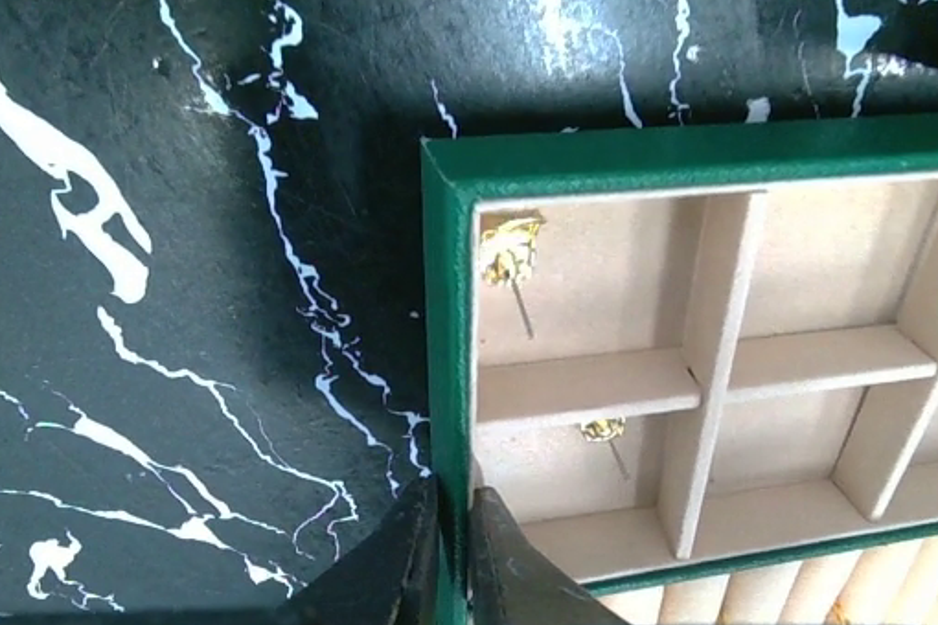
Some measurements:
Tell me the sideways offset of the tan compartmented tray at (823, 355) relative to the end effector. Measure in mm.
Right: 73 millimeters

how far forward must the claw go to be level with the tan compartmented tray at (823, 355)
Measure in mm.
About 18 millimeters

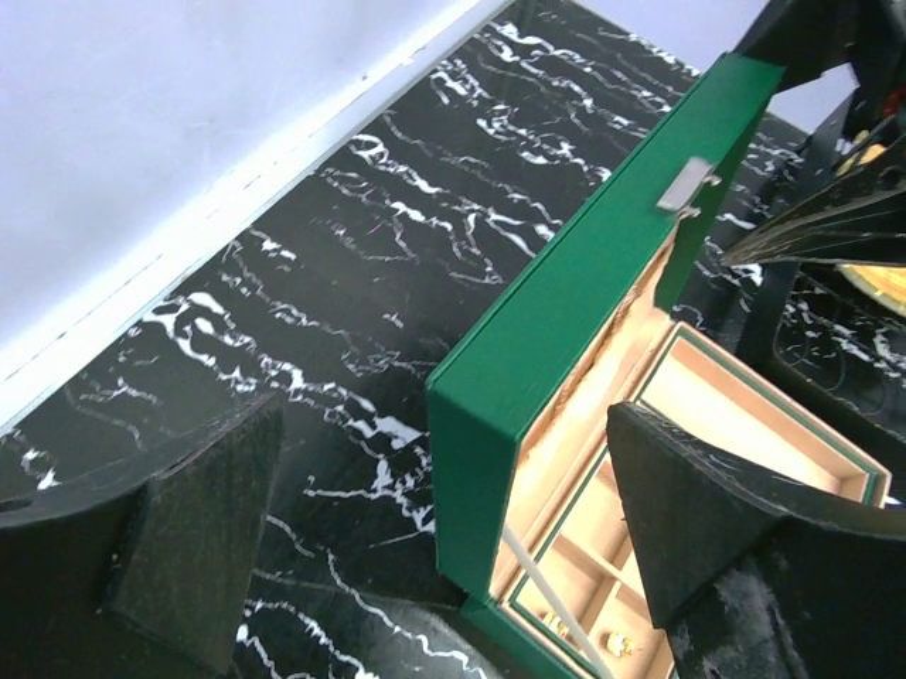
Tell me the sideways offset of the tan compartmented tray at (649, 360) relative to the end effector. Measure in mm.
Right: 127 millimeters

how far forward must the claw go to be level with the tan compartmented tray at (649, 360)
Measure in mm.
About 143 millimeters

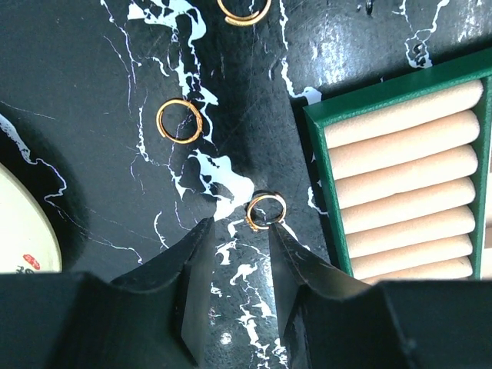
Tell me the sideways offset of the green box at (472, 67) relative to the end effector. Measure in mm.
Right: 89 millimeters

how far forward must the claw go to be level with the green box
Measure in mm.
About 29 millimeters

